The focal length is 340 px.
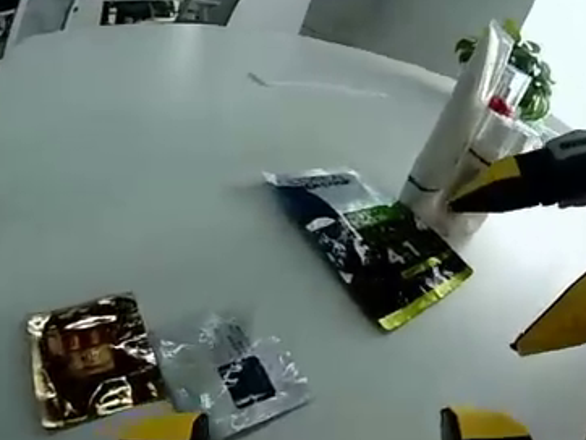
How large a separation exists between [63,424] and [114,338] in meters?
0.052

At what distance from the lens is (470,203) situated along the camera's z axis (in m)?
0.174

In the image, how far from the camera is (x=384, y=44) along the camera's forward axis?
2.786 m

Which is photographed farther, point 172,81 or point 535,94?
point 535,94

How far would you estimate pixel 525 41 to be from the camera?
90.4cm

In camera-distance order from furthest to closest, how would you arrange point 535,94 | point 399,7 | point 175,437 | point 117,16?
point 399,7 > point 117,16 > point 535,94 > point 175,437

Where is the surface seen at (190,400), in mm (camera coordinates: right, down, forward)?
(-48, 79, 133)

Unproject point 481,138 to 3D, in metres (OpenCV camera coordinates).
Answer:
(0.151, -0.071, 0.243)

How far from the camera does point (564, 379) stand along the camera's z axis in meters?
0.186

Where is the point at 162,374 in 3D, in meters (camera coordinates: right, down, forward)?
(-0.063, 0.070, 0.139)

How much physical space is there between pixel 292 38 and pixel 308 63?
1.285 ft

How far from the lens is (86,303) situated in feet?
0.507

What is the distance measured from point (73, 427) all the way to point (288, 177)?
0.796 ft

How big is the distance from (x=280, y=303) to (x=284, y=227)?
2.65 inches

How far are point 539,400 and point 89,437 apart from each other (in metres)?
0.272

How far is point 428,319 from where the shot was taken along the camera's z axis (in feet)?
0.679

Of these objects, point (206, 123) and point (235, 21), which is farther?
point (235, 21)

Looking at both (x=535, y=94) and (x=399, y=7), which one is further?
(x=399, y=7)

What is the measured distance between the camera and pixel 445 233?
28.9 centimetres

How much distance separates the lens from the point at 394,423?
145 mm

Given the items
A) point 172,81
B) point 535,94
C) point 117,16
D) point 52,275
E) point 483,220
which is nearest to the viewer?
point 52,275

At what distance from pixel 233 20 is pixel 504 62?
9.204ft

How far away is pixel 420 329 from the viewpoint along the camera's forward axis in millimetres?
199
